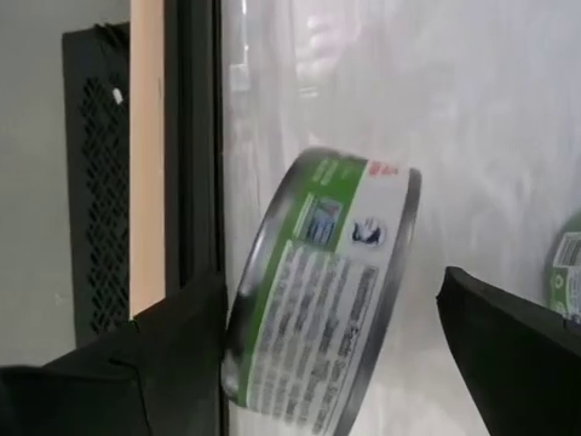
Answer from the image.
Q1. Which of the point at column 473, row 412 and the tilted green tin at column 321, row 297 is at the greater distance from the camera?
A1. the point at column 473, row 412

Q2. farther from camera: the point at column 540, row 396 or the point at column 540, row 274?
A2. the point at column 540, row 274

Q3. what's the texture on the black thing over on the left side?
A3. a grid of small holes

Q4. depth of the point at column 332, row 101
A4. approximately 17.5 cm

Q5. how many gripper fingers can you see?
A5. two

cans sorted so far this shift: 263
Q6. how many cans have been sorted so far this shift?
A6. 263 cans

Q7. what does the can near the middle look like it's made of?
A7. it looks like it's made of metal.

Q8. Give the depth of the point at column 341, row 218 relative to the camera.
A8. approximately 8.9 cm

